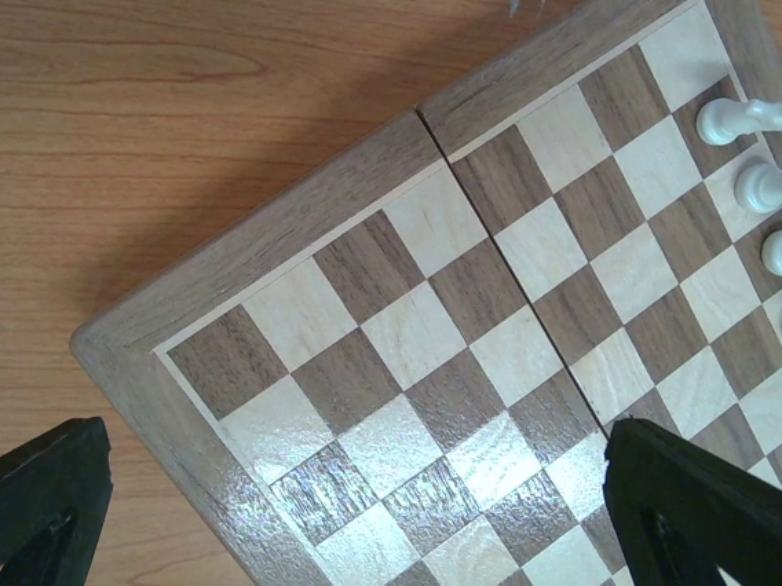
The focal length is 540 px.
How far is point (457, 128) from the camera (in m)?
0.192
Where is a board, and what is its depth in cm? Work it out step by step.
Pixel: (382, 380)
Edges: (222, 537), (748, 213)
Size in pixels = sqrt((748 - 222)^2 + (537 - 213)^2) = 618 px
Actual size ≈ 24.2 cm
Distance = focal length * actual size / size in pixels = 540 * 24.2 / 618 = 21.1 cm
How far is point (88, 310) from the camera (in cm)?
20.0
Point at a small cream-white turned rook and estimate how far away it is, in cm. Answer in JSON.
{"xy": [779, 255], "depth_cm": 21.7}
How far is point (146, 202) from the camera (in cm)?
20.0
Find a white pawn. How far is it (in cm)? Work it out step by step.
Pixel: (764, 187)
Edges: (766, 163), (766, 212)
Size in pixels = 212 - 163 = 49 px
Actual size ≈ 2.0 cm
Distance = focal length * actual size / size in pixels = 540 * 2.0 / 49 = 22.0 cm
